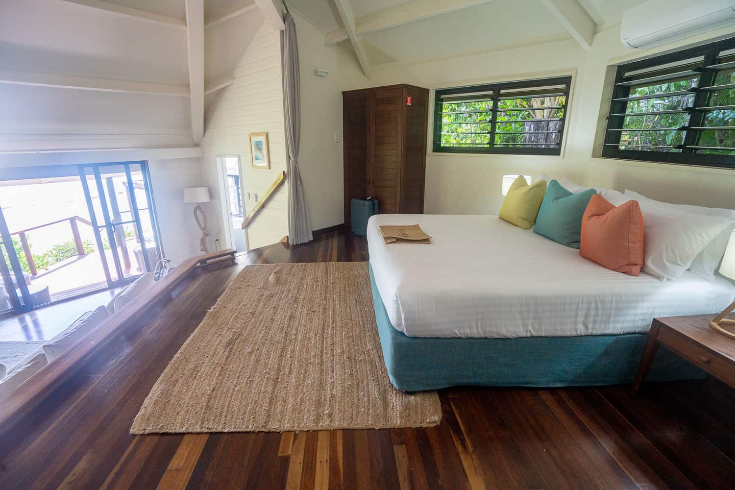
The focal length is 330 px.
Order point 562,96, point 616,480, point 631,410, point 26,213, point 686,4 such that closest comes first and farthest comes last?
point 616,480 < point 631,410 < point 686,4 < point 562,96 < point 26,213

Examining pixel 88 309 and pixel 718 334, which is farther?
pixel 88 309

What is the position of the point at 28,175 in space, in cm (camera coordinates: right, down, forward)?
(-477, -98, 461)

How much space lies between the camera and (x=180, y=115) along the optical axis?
518cm

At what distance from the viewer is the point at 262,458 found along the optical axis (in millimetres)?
1383

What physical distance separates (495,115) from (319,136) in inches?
87.9

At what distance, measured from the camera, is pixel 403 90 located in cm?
390

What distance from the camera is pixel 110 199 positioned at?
5492 millimetres

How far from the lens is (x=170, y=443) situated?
1.45m

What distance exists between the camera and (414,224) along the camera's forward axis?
274cm

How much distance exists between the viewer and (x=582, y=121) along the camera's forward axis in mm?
3324

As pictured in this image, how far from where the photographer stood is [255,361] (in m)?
1.95

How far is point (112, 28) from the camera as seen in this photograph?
332 centimetres

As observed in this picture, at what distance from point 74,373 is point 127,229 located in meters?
4.78

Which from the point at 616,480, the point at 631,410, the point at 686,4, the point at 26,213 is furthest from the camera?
the point at 26,213

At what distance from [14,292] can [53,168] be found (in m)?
1.95

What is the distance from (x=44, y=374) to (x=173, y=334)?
64 cm

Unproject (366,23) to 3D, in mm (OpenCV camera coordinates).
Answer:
(-14, -2560, 3781)

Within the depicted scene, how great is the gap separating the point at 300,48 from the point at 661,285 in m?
4.10

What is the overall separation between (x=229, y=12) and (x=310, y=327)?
12.2 feet

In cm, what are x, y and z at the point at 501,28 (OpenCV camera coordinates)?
(143, -232, 351)

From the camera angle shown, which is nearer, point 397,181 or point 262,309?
point 262,309

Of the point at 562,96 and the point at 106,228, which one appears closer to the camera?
the point at 562,96
